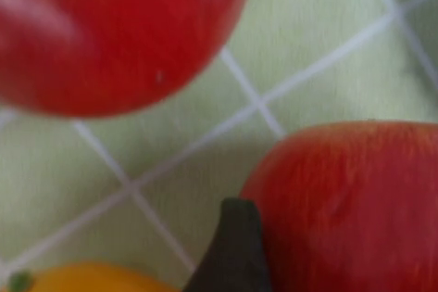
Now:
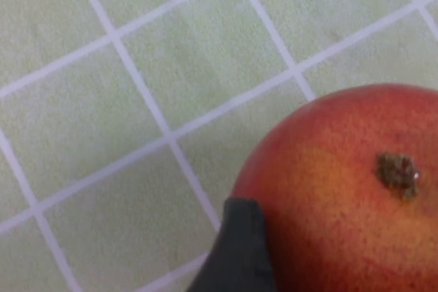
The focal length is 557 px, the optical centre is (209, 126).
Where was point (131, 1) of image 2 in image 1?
out of view
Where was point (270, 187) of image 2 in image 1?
moved
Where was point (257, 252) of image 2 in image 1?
on the gripper
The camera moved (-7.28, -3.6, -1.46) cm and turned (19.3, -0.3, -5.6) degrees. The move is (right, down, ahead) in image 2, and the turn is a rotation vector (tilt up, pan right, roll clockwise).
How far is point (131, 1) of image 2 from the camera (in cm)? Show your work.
Same point in image 1: out of view, so can't triangulate
Depth ≈ 20.0 cm
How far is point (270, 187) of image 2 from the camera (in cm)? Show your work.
Same point in image 1: it moved, so can't triangulate
Depth ≈ 11.0 cm
